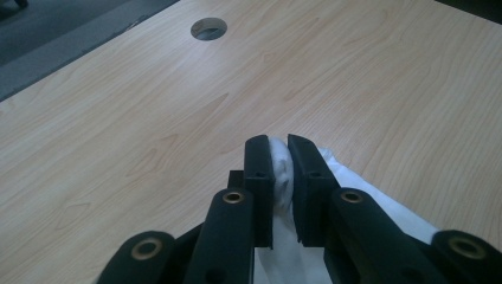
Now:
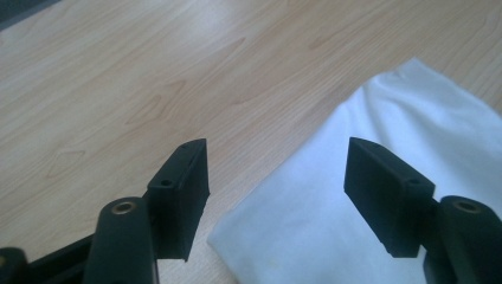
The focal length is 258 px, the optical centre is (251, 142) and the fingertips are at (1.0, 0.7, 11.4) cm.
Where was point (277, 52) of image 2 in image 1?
[257, 105]
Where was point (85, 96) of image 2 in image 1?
[89, 152]
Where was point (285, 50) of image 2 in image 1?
[264, 102]
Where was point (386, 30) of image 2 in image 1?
[348, 81]
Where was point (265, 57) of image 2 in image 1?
[247, 109]
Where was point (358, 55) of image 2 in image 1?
[325, 104]
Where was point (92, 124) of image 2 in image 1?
[96, 178]
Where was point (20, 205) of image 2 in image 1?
[32, 257]
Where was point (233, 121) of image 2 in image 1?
[220, 169]
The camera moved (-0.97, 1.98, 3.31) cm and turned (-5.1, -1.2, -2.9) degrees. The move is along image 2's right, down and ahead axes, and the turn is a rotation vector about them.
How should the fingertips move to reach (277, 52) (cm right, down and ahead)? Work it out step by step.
In image 1: (257, 105)
Lens distortion: small
With the camera's turn undone = (257, 105) rotated by (5.1, 1.2, 2.9) degrees = (265, 82)
Disparity in y = 82 - 52 = 30 px
Pixels from centre = 82 - 142 = -60 px
Depth = (focal length * move down - pixels from centre * move ahead) / disparity = (258 * 1.98 - (-60) * 3.31) / 30 = (510.84 - (-198.6)) / 30 = 709.44 / 30 = 23.6 cm
Right of the camera = (x - centre x) * depth / focal length = (277 - 251) * 23.6 / 258 = 2.4 cm
Down from the camera = (y - centre y) * depth / focal length = (52 - 142) * 23.6 / 258 = -8.2 cm
From the fingertips = (right, down, depth) - fingertips = (2.4, -8.2, 23.6) - (1.0, 0.7, 11.4) = (1.4, -8.9, 12.2) cm
Between the fingers? no
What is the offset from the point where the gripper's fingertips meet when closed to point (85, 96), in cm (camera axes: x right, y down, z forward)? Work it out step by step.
In image 1: (89, 152)
Lens distortion: small
With the camera's turn undone = (89, 152) rotated by (5.1, 1.2, 2.9) degrees = (96, 121)
Disparity in y = 121 - 96 = 25 px
Pixels from centre = 121 - 142 = -21 px
Depth = (focal length * move down - pixels from centre * move ahead) / disparity = (258 * 1.98 - (-21) * 3.31) / 25 = (510.84 - (-69.51)) / 25 = 580.35 / 25 = 23.2 cm
Right of the camera ≈ -15.1 cm
Down from the camera ≈ -4.2 cm
From the fingertips = (right, down, depth) - fingertips = (-15.1, -4.2, 23.2) - (1.0, 0.7, 11.4) = (-16.1, -4.9, 11.8) cm
Between the fingers? no
